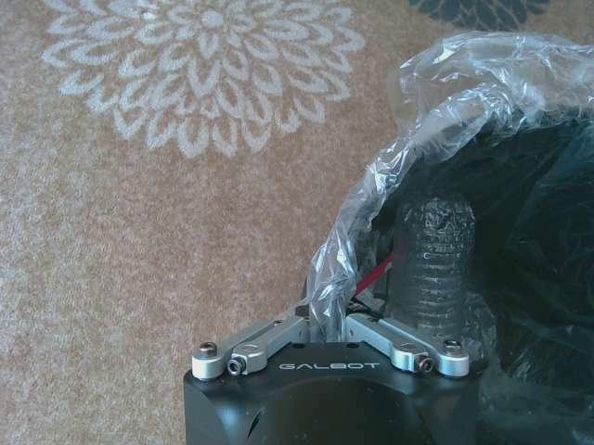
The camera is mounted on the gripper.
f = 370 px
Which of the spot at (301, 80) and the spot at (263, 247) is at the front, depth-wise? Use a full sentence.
Of the two, the spot at (301, 80) and the spot at (263, 247), the one nearest the camera is the spot at (263, 247).
